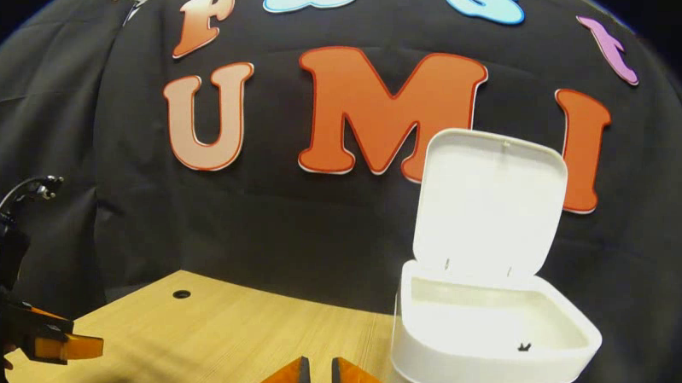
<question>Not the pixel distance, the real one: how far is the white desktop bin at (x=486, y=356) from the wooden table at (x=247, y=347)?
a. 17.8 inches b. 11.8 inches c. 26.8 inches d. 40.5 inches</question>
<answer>a.</answer>
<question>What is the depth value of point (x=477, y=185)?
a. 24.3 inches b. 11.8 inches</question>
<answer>b.</answer>
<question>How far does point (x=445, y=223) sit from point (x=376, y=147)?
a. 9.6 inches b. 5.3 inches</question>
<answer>a.</answer>
